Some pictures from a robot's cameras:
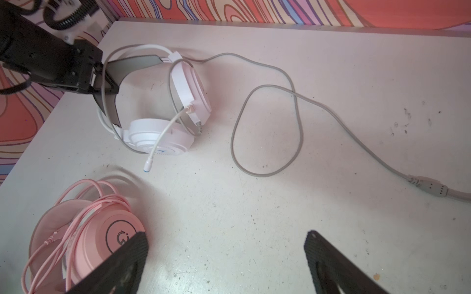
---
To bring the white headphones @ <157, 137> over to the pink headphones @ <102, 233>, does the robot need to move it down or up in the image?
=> Down
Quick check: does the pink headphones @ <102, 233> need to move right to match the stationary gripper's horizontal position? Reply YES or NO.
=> YES
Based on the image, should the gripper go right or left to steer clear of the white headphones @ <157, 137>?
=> Right
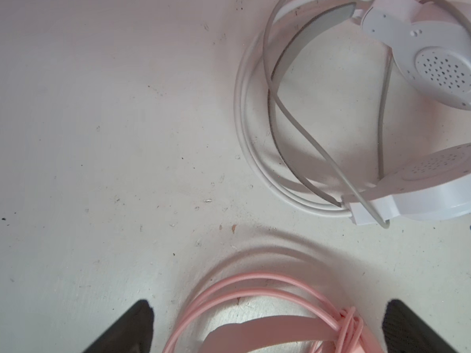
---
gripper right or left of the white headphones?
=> Left
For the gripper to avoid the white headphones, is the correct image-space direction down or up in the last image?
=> Down
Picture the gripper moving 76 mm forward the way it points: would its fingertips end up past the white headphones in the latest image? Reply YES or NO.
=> NO
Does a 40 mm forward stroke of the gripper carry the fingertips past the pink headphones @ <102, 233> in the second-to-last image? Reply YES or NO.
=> NO
